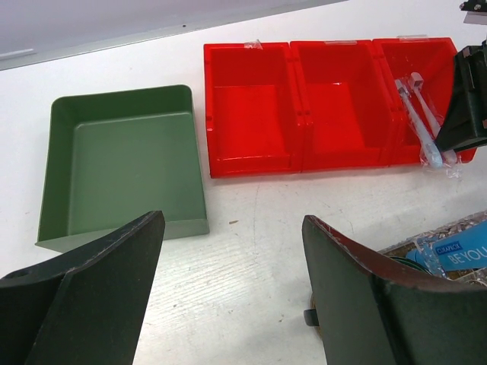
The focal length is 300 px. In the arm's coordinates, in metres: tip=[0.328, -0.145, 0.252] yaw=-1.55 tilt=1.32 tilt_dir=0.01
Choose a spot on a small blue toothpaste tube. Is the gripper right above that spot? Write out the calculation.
Small blue toothpaste tube: at (462, 251)
Spot straight below the gripper: (229, 282)
Error right in the picture ≈ 0.206 m
Error up in the picture ≈ 0.014 m
Picture right, in the arm's axes = (cos(yaw), sin(yaw)) = (cos(-1.55), sin(-1.55)) = (0.021, -1.000)
Picture up, in the arm's axes = (-sin(yaw), cos(yaw)) = (1.000, 0.021)
Move = error right × picture right + error up × picture up = 0.206 × (0.021, -1.000) + 0.014 × (1.000, 0.021) = (0.018, -0.206) m
Target = tip + move = (0.328, -0.145) + (0.018, -0.206) = (0.346, -0.351) m
Length of the move = √(0.018² + (-0.206)²) = 0.207 m
Lined up (within 0.02 m)? 0.207 ≥ 0.02, so no
